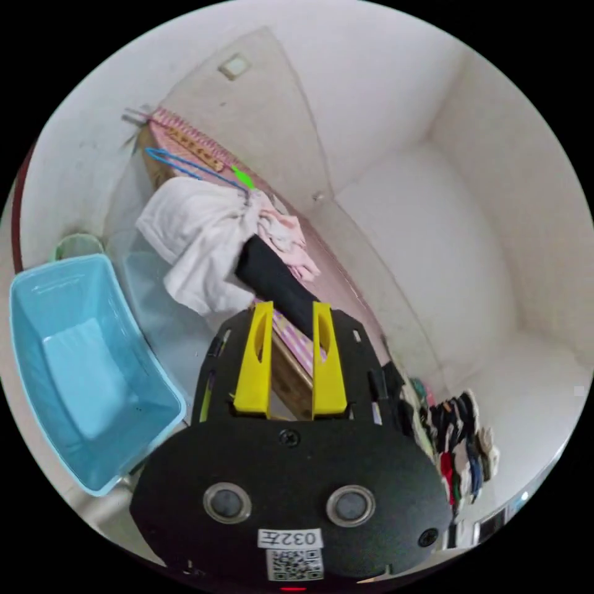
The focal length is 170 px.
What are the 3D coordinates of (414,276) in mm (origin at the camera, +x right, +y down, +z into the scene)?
(1388, -319, 1797)

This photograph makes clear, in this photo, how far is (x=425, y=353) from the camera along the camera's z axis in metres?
1.82

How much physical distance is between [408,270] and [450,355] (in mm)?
1269

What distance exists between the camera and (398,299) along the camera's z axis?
190.4cm

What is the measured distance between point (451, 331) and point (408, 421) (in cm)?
183.8

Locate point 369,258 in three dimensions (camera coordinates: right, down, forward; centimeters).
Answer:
(86.7, -53.6, 198.3)

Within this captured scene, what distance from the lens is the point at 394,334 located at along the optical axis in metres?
1.95

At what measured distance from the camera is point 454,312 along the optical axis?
1635mm

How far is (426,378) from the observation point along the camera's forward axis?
6.041 feet

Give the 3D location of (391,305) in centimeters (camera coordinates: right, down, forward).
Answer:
(114.3, 2.8, 194.2)

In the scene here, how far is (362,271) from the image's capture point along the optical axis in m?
2.03

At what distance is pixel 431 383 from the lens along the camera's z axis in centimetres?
182.1

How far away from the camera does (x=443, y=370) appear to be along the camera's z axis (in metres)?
1.75

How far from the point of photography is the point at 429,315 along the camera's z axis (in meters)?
1.77

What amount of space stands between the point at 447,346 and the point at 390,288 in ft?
3.63
